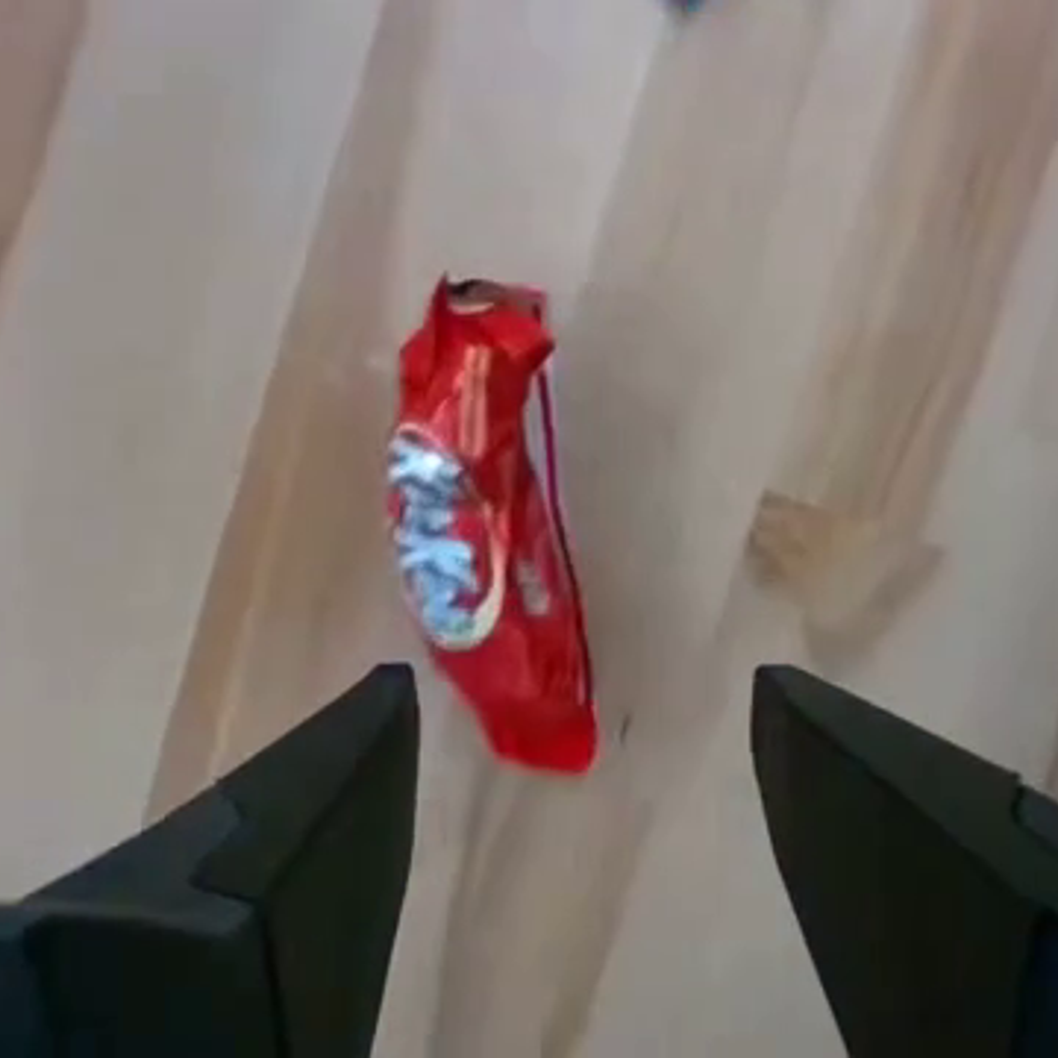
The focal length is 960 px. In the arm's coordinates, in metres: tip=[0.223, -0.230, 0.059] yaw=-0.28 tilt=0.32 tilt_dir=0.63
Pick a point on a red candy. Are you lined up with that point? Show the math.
Red candy: pixel (477, 530)
Going straight down, the gripper lands at: (517, 636)
Error right in the image: about -0.007 m
Error up in the image: about 0.018 m
Image right, in the arm's axes = (cos(yaw), sin(yaw)) = (cos(-0.28), sin(-0.28)) = (0.961, -0.276)
Image up, in the arm's axes = (-sin(yaw), cos(yaw)) = (0.276, 0.961)
Move = error right * image right + error up * image up = -0.007 * (0.961, -0.276) + 0.018 * (0.276, 0.961) = (-0.002, 0.019) m
Goal = tip + move = (0.223, -0.230) + (-0.002, 0.019) = (0.221, -0.211) m
Distance to move = sqrt((-0.002)^2 + 0.019^2) = 0.019 m
Lined up (within 0.02 m)? 0.019 < 0.02, so yes
